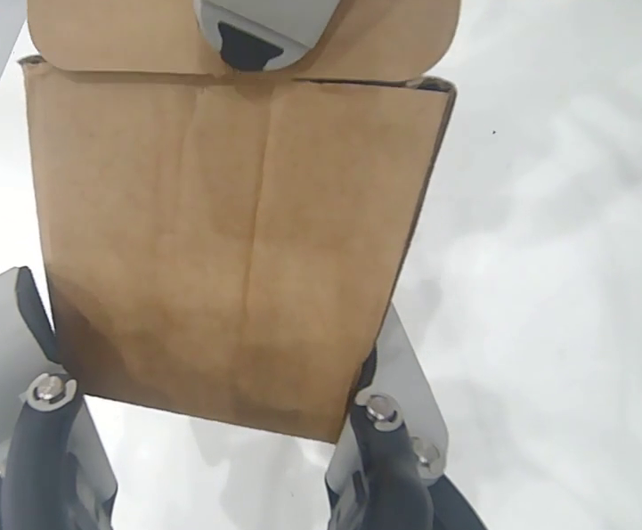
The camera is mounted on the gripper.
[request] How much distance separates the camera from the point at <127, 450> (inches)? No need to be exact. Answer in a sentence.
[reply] The camera is 8 inches from the point at <127, 450>.
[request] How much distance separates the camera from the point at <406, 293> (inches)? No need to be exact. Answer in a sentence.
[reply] The camera is 8 inches from the point at <406, 293>.
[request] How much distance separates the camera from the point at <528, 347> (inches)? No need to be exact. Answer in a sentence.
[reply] The camera is 8 inches from the point at <528, 347>.
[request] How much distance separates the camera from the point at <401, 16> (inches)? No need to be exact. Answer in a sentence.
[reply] The camera is 3 inches from the point at <401, 16>.
